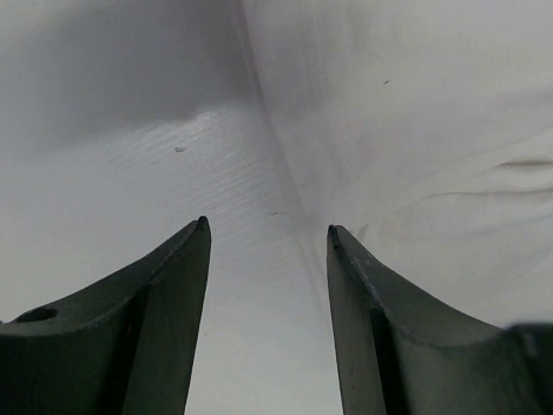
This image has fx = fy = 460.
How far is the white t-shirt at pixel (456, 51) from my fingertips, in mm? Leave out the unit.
115
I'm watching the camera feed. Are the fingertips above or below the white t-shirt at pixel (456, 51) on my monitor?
below
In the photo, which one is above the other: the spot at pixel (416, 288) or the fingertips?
the fingertips
